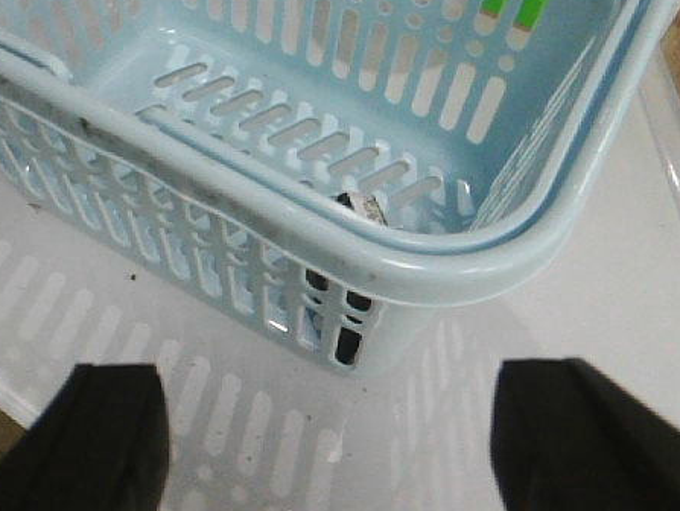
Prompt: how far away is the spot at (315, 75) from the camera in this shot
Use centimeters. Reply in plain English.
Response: The camera sees the spot at (315, 75) at a depth of 49 cm.

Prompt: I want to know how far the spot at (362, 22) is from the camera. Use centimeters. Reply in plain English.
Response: The range from the camera to the spot at (362, 22) is 44 cm.

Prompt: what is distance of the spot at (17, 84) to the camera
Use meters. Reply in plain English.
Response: The distance from the camera to the spot at (17, 84) is 0.25 m.

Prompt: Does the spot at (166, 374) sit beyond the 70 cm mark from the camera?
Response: Nope

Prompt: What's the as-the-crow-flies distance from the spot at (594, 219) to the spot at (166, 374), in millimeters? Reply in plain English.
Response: Straight-line distance, the spot at (594, 219) to the spot at (166, 374): 281 mm.

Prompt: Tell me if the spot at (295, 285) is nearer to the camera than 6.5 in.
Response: Nope

